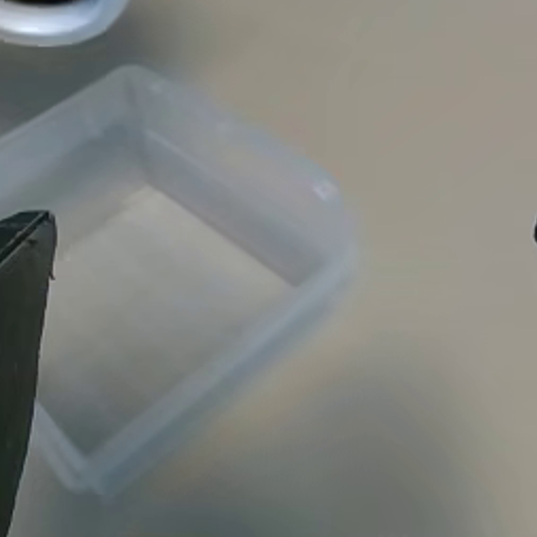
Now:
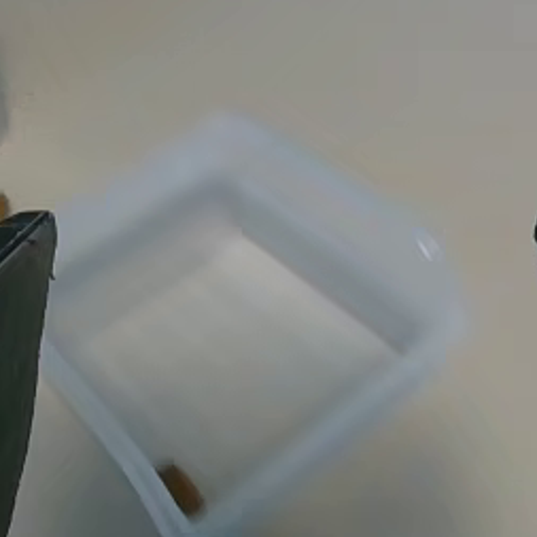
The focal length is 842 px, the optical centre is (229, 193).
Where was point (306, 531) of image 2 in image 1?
[200, 460]
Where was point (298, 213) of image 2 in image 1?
[199, 157]
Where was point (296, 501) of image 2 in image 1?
[191, 433]
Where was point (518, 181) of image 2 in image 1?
[417, 122]
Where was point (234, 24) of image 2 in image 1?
out of view
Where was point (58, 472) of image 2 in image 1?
out of view
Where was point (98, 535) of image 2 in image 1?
out of view
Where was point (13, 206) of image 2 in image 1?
out of view
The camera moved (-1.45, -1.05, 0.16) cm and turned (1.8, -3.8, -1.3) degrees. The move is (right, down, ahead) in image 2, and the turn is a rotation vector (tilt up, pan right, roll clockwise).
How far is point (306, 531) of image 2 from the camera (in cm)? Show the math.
Match in image 1: (200, 460)
Lens distortion: small
With the camera's turn undone = (200, 460) rotated by (-1.8, 3.8, 1.3) degrees = (249, 489)
Shift in x = 249 - 306 = -57 px
Pixels from centre = 249 - 229 = 20 px
Depth = (focal length * move right - pixels from centre * move ahead) / shift = (842 * (-1.45) - 20 * 0.16) / (-57) = (-1220.9 - 3.2) / (-57) = -1224.1 / (-57) = 21.5 cm
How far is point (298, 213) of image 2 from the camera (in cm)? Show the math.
Match in image 1: (199, 157)
Lens distortion: small
With the camera's turn undone = (199, 157) rotated by (-1.8, 3.8, 1.3) degrees = (255, 183)
Shift in x = 255 - 298 = -43 px
Pixels from centre = 255 - 229 = 26 px
Depth = (focal length * move right - pixels from centre * move ahead) / shift = (842 * (-1.45) - 26 * 0.16) / (-43) = (-1220.9 - 4.16) / (-43) = -1225.06 / (-43) = 28.5 cm
